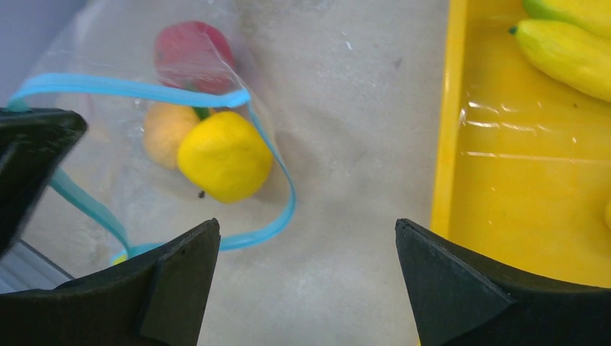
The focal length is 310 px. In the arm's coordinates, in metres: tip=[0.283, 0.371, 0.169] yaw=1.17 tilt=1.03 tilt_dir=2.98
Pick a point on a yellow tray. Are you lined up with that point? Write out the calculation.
Yellow tray: at (522, 179)
Going straight down, the gripper lands at: (370, 231)
Offset right in the image: about 0.122 m
Offset up in the image: about 0.040 m
Image right, in the arm's axes = (cos(yaw), sin(yaw)) = (cos(1.17), sin(1.17)) = (0.390, 0.921)
Image up, in the arm's axes = (-sin(yaw), cos(yaw)) = (-0.921, 0.390)
Move = offset right * image right + offset up * image up = 0.122 * (0.390, 0.921) + 0.040 * (-0.921, 0.390) = (0.011, 0.128) m
Target = tip + move = (0.283, 0.371) + (0.011, 0.128) = (0.294, 0.499) m
Length of the move = sqrt(0.011^2 + 0.128^2) = 0.128 m
Lined up (within 0.02 m)? 0.128 >= 0.02, so no
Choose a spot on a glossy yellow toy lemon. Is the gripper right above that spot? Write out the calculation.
Glossy yellow toy lemon: at (225, 158)
Going straight down, the gripper lands at: (370, 231)
Offset right in the image: about -0.090 m
Offset up in the image: about 0.055 m
Image right, in the arm's axes = (cos(yaw), sin(yaw)) = (cos(1.17), sin(1.17)) = (0.390, 0.921)
Image up, in the arm's axes = (-sin(yaw), cos(yaw)) = (-0.921, 0.390)
Move = offset right * image right + offset up * image up = -0.090 * (0.390, 0.921) + 0.055 * (-0.921, 0.390) = (-0.086, -0.061) m
Target = tip + move = (0.283, 0.371) + (-0.086, -0.061) = (0.197, 0.310) m
Length of the move = sqrt((-0.086)^2 + (-0.061)^2) = 0.105 m
Lined up (within 0.02 m)? 0.105 >= 0.02, so no
